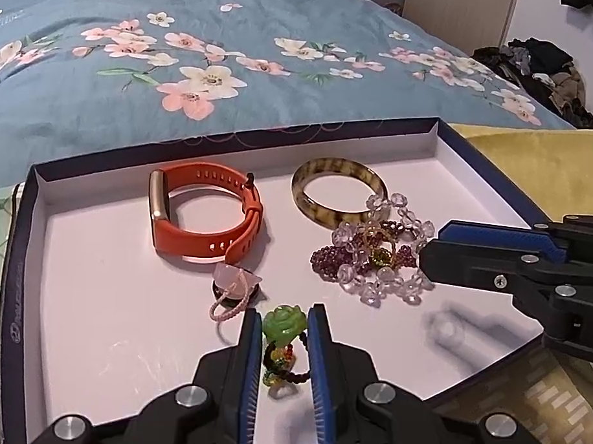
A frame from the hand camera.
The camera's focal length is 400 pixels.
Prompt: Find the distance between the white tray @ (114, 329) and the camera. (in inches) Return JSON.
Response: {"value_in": 6.5}

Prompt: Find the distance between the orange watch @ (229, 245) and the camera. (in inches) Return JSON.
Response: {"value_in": 7.7}

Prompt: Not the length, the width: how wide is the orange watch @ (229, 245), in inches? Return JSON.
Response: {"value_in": 2.3}

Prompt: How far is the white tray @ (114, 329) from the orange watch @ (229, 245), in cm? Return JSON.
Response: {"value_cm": 7.0}

